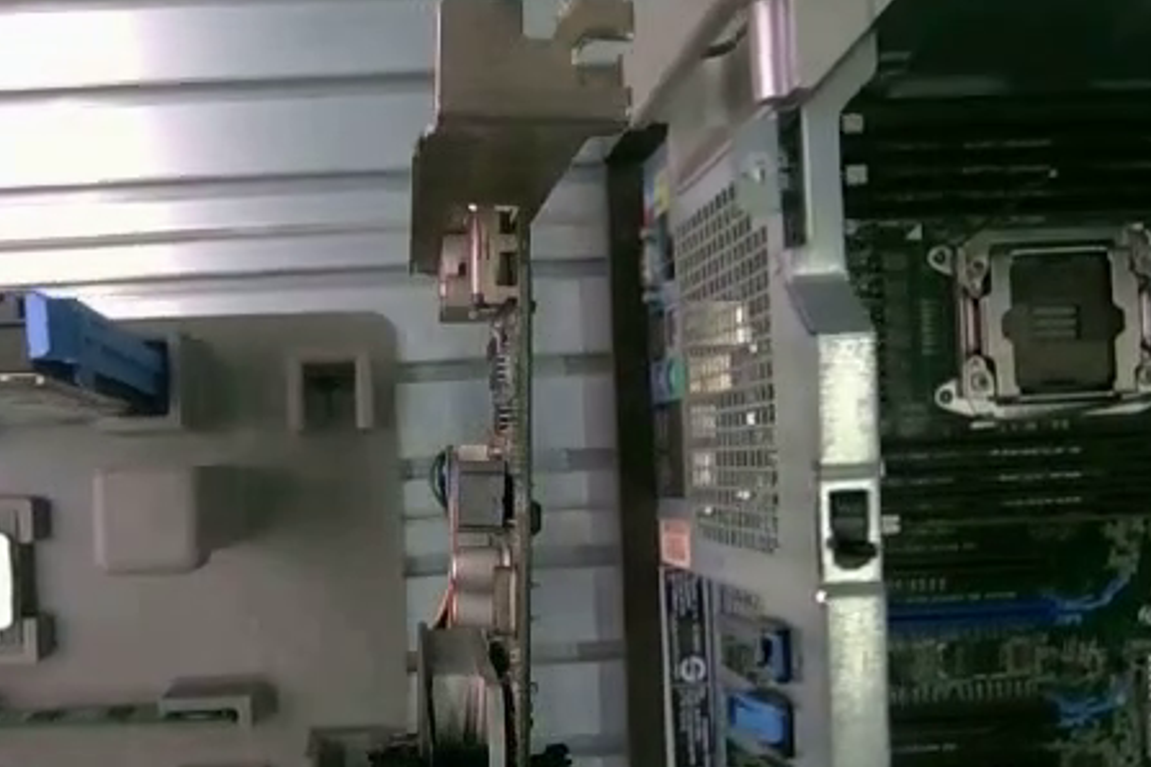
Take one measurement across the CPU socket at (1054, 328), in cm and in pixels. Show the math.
Actual size ≈ 7.4 cm
Endpoints: (1049, 230), (1059, 415)
Size in the image = √((1059 − 1049)² + (415 − 230)²) = 185 px
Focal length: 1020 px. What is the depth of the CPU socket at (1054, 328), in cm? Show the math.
Distance from the camera = focal length × actual size / size in the image = 1020 × 7.4 / 185 = 40.8 cm
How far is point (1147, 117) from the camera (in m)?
0.403
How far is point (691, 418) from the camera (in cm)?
35.4
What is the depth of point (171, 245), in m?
0.414
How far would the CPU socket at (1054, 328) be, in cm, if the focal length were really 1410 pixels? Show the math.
Distance from the camera = focal length × actual size / size in the image = 1410 × 7.4 / 185 = 56.4 cm
